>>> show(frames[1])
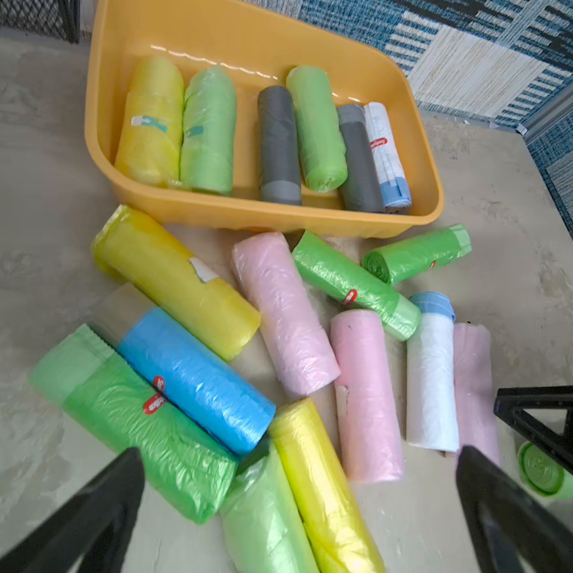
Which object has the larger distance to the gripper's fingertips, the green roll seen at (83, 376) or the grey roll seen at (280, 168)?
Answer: The grey roll
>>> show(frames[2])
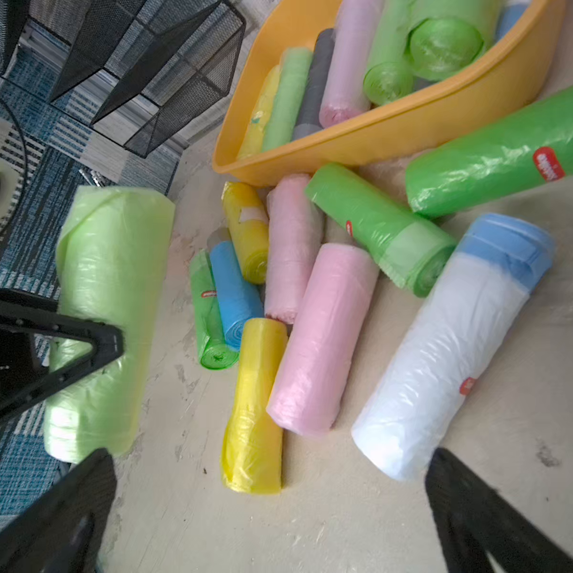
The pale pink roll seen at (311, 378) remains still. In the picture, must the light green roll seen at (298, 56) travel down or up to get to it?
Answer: Down
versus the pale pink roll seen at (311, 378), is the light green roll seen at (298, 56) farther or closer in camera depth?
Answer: Farther
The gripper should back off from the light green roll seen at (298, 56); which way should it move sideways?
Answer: Left
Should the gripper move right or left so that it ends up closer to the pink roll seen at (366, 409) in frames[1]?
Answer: Right
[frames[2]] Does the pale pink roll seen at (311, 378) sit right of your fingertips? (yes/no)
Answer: Yes
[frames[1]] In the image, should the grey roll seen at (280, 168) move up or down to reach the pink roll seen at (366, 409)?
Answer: Down
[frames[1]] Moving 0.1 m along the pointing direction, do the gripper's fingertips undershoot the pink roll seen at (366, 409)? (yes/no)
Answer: Yes
